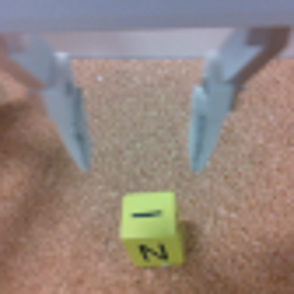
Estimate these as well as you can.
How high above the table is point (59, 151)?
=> approx. 0.0 centimetres
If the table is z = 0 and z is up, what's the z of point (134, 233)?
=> approx. 3.6 centimetres
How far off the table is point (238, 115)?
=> approx. 0.0 centimetres
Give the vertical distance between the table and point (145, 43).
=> approx. 1.6 centimetres
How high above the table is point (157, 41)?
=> approx. 1.6 centimetres
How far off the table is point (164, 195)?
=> approx. 3.8 centimetres
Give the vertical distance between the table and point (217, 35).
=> approx. 1.8 centimetres
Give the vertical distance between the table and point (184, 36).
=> approx. 2.0 centimetres
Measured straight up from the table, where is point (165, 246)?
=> approx. 2.4 centimetres
